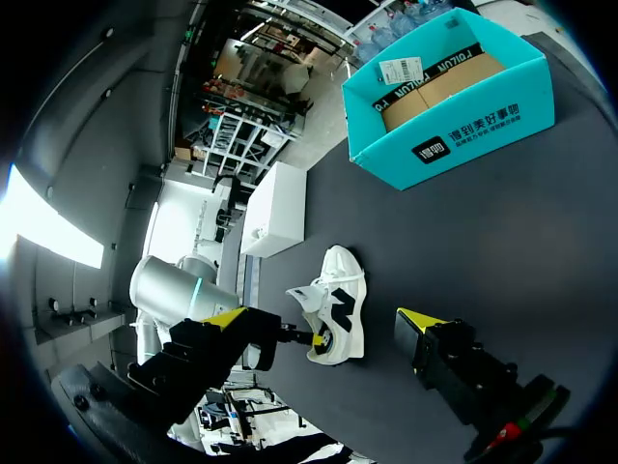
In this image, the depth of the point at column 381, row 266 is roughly 43 centimeters.
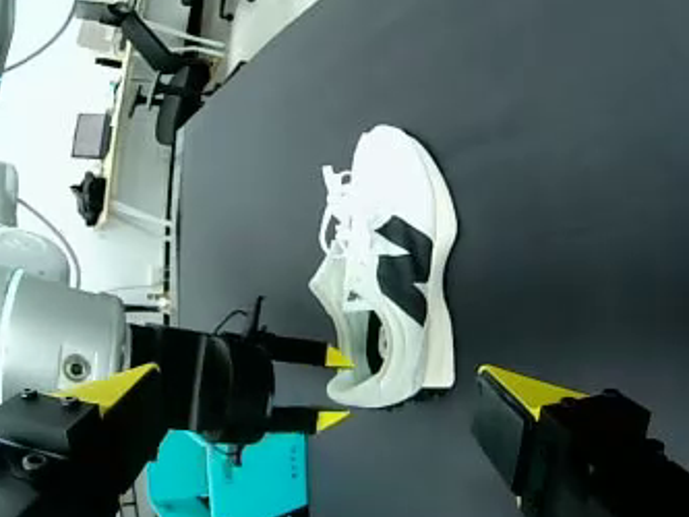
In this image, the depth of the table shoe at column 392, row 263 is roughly 40 centimeters.
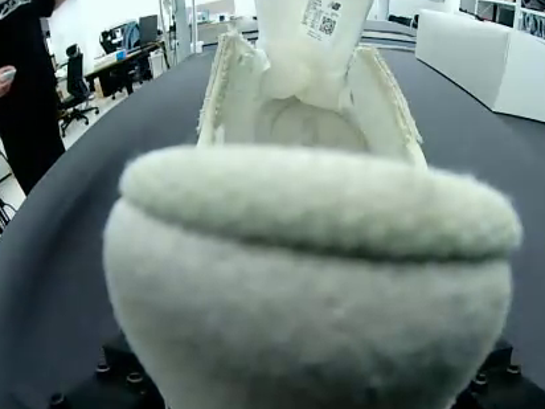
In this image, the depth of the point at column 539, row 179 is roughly 19 centimeters.
